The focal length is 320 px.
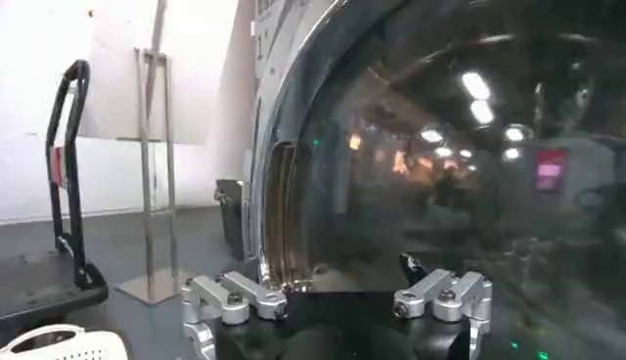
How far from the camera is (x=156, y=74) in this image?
1377 millimetres

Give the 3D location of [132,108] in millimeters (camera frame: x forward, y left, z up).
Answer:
(1327, 767, 321)

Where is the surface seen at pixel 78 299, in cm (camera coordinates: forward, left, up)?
(91.1, 68.5, -33.3)

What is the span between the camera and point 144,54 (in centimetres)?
130.7

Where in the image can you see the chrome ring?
(269, 187)

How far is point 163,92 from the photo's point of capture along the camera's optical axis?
4.673ft

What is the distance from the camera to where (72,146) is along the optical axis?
0.933m

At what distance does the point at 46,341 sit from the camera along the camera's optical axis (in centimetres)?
68.3

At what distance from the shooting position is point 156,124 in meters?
1.437

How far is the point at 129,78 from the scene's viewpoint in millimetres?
1288

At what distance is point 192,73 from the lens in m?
1.519
